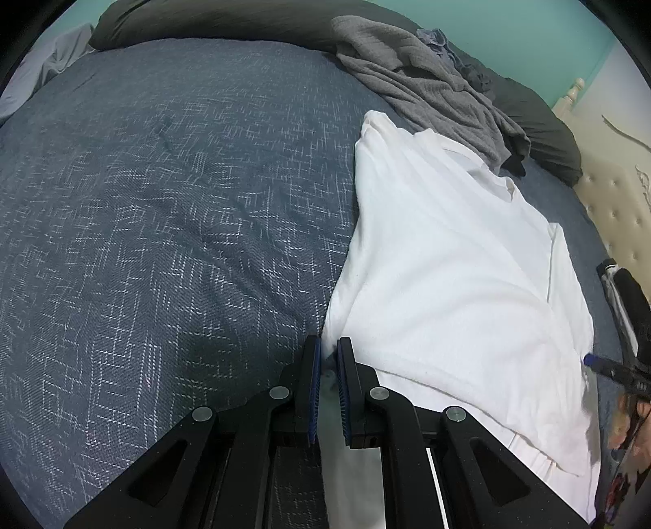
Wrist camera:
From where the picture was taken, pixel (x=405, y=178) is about 19.0 cm away.
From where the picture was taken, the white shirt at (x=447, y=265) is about 16.2 cm away.
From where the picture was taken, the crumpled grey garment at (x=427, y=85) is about 32.6 cm away.
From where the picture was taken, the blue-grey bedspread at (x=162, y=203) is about 12.5 cm away.
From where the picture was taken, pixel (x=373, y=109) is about 27.9 cm away.
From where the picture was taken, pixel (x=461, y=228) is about 18.8 cm away.
